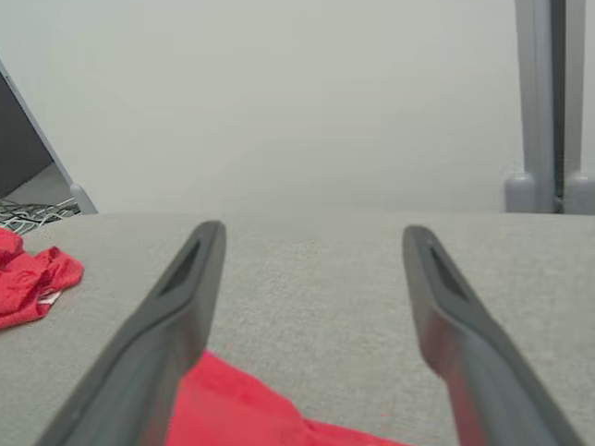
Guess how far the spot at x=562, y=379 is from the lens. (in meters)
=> 0.197 m
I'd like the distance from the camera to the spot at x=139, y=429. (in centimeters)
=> 6.4 cm
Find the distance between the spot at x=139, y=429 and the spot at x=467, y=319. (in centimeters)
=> 5.5 cm
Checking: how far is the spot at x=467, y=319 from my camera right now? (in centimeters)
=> 7.8 cm
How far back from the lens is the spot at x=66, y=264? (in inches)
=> 16.6 in
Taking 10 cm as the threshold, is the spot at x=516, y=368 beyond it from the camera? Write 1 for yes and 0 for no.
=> 0
